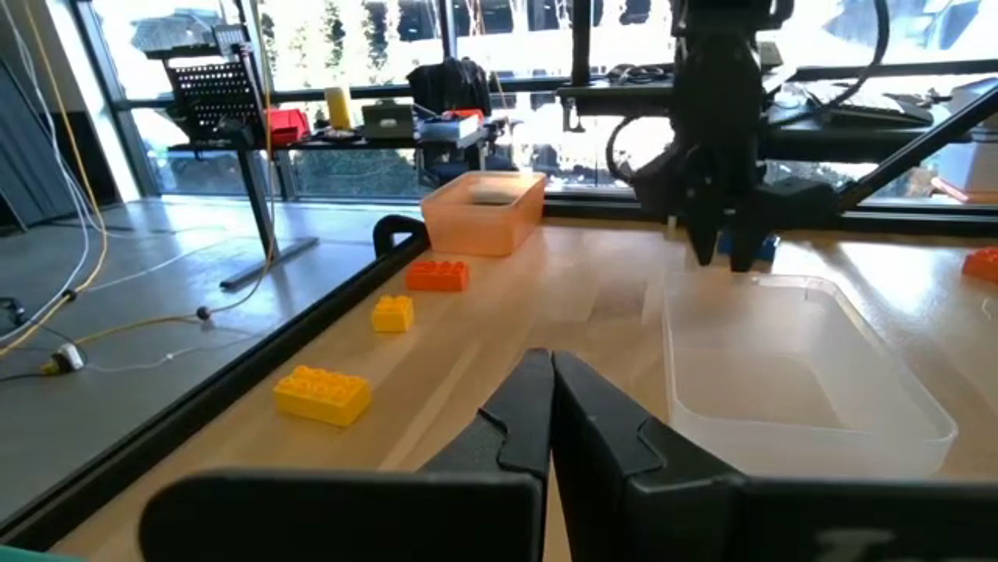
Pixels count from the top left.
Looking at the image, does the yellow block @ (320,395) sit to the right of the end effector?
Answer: no
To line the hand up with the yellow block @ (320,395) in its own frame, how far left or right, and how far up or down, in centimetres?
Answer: 14.2 cm to the left / 14.2 cm down
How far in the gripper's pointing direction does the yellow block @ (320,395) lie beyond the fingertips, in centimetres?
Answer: approx. 21.7 cm
